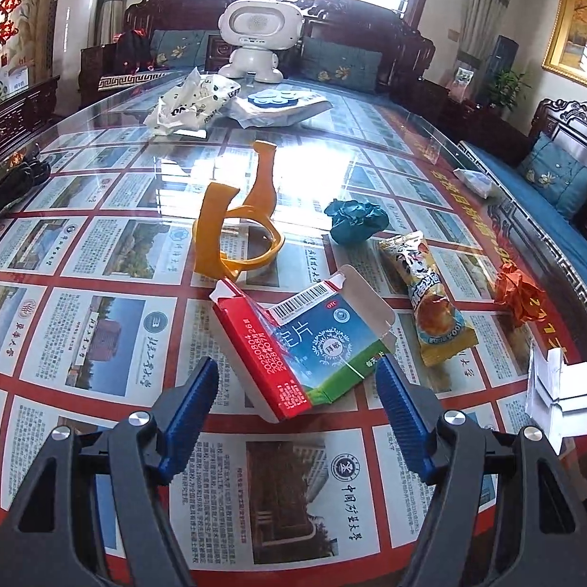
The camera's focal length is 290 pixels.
<question>Could you estimate how far the crumpled red paper ball at (520, 293) is from the camera? Give it in centimetres. It may not be in the frame, in which case answer "none".</question>
<answer>20.2 centimetres.</answer>
<question>At which pixel can you see the opened medicine box, and how far away, in centimetres? It may not be in the frame, in which case answer "none".</question>
<answer>(301, 344), 16.1 centimetres</answer>
<question>What's the grasp width for the crumpled teal paper ball at (355, 219)? Give it in centimetres. It may not be in the frame, in which case answer "none".</question>
<answer>4.7 centimetres.</answer>
